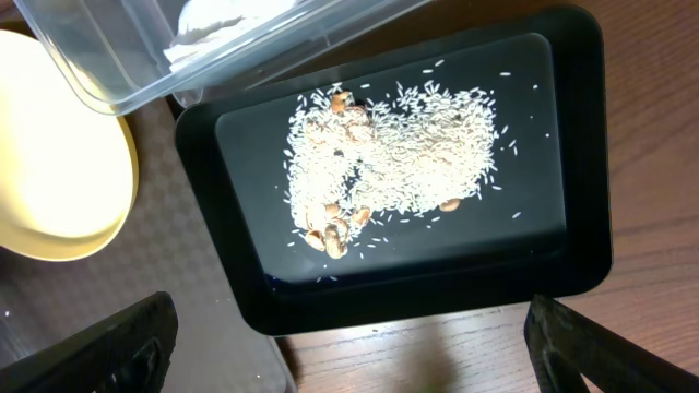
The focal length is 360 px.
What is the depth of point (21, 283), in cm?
34.8
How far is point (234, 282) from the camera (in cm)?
28.0
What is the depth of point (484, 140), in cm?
25.5
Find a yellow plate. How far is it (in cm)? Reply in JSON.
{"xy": [69, 164], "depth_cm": 30.1}
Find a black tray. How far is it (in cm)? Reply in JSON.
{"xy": [496, 258], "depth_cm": 28.5}
